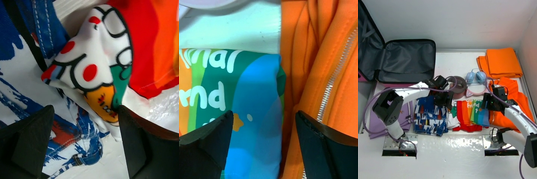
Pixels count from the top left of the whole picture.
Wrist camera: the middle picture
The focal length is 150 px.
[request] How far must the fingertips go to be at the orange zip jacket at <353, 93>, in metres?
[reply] Looks like 0.09 m.
